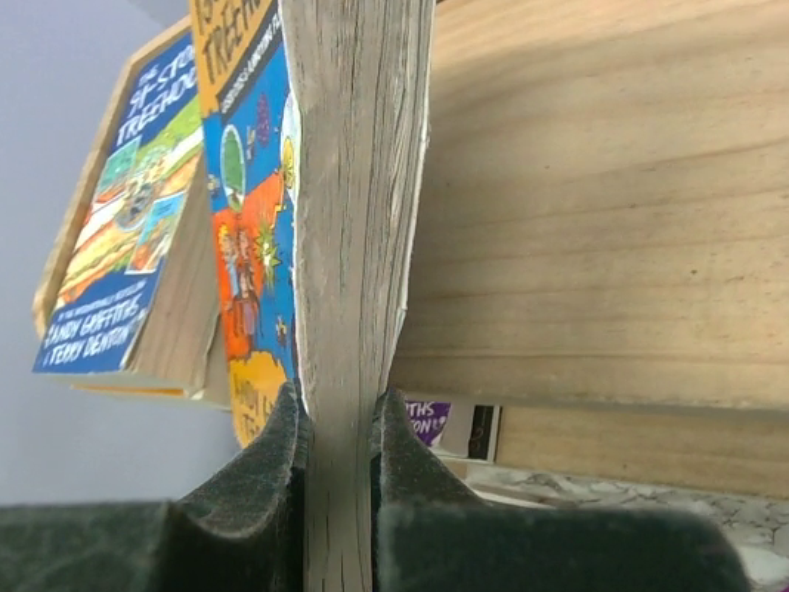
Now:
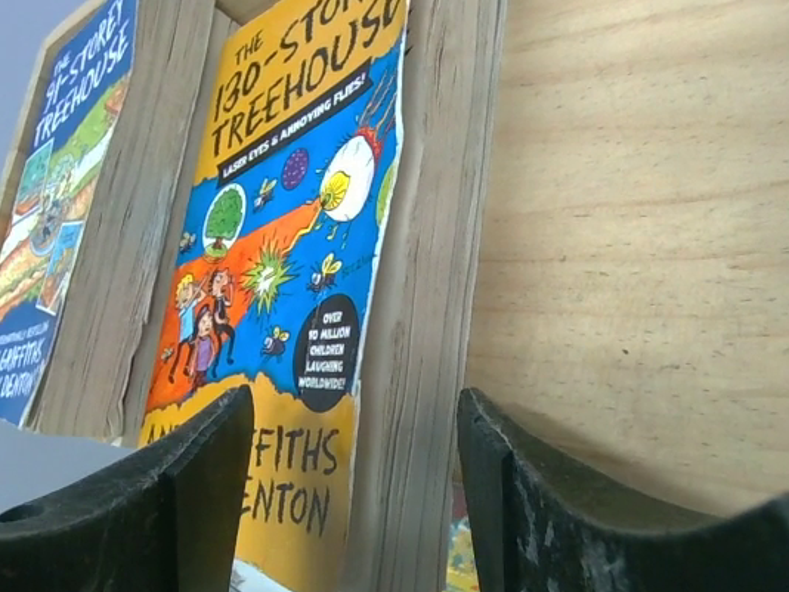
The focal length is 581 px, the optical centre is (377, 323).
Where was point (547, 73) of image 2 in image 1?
[610, 65]
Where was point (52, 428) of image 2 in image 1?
[149, 369]
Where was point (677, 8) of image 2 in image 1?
[723, 9]
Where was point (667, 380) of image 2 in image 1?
[733, 289]
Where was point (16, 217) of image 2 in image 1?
[98, 206]
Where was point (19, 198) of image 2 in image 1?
[100, 190]
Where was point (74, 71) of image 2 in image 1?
[163, 79]
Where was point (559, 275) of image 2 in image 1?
[629, 218]
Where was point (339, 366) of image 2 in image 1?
moved
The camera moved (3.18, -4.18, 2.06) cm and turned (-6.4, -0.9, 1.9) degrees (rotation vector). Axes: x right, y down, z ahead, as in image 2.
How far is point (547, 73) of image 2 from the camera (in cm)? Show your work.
In image 1: (610, 65)
Lens distortion: small
Corrected for the turn = (610, 65) rotated by (6.4, 0.9, -1.9) degrees = (625, -28)
Parallax in y = -28 − 73 = -101 px
Pixels from centre = -28 − 323 = -351 px
Depth = (focal length × move down − pixels from centre × move ahead) ÷ parallax = (581 × (-4.18) − (-351) × 2.06) ÷ (-101) = (-2428.58 − (-723.06)) ÷ (-101) = -1705.52 ÷ (-101) = 16.9 cm
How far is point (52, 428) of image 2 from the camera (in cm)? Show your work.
In image 1: (149, 369)
Lens distortion: small
Corrected for the turn = (149, 369) rotated by (6.4, 0.9, -1.9) degrees = (161, 311)
Parallax in y = 311 − 428 = -117 px
Pixels from centre = 311 − 323 = -12 px
Depth = (focal length × move down − pixels from centre × move ahead) ÷ parallax = (581 × (-4.18) − (-12) × 2.06) ÷ (-117) = (-2428.58 − (-24.72)) ÷ (-117) = -2403.86 ÷ (-117) = 20.5 cm
